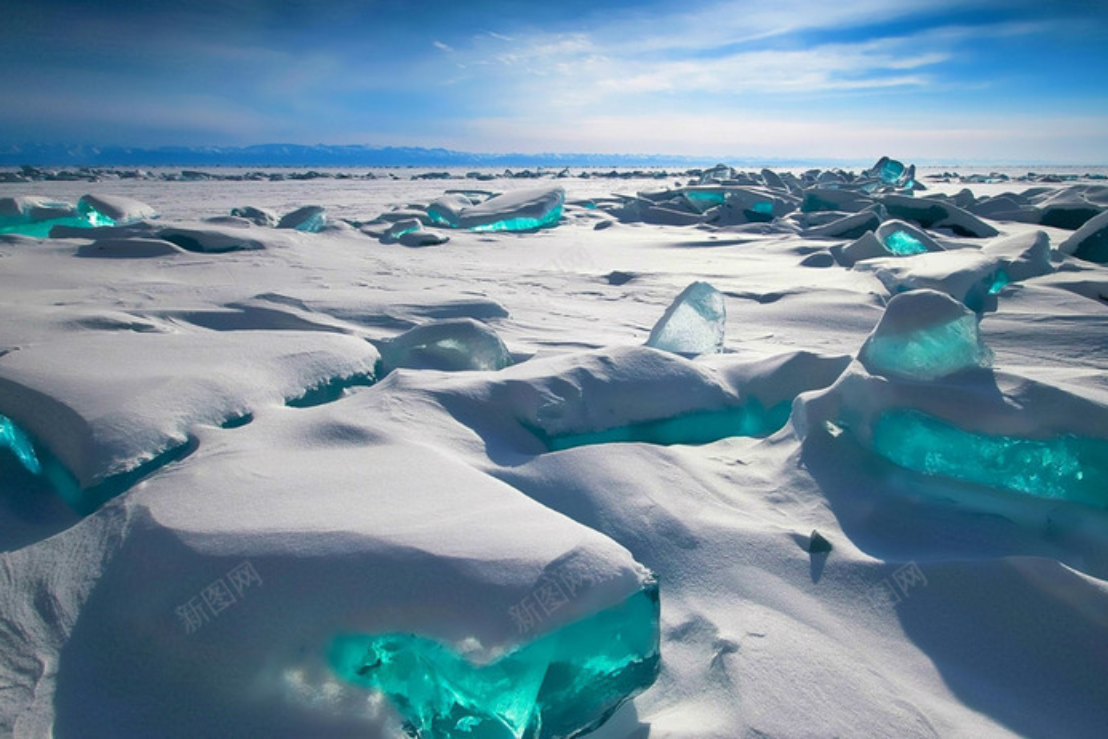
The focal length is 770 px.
the jagged ice shard at (924, 338) measured width ... 36 cm
the jagged ice shard at (924, 338) z-depth ... 243 cm
dist the translucent ice chunk at (685, 427) to the jagged ice shard at (924, 338) ... 80 cm
measured depth of the translucent ice chunk at (685, 427) ... 257 cm
